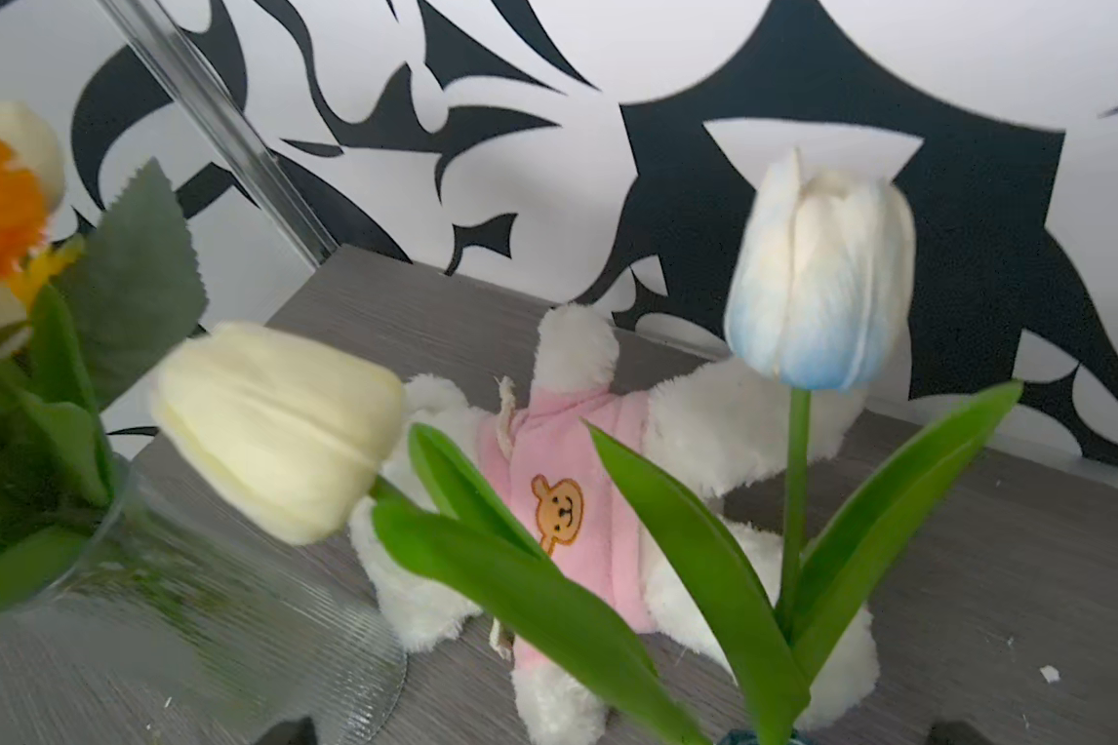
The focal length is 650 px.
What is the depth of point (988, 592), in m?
0.336
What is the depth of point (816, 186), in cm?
12.7
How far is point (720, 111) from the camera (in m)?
0.351
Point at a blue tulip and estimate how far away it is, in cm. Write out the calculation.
Pixel: (828, 245)
Opposite edges: (740, 251), (908, 305)
Span in the image = √((908 − 740)² + (305 − 251)²) = 176 px
Real span ≈ 3.4 cm
Distance = focal length × real span / span in the image = 650 × 3.4 / 176 = 12.6 cm
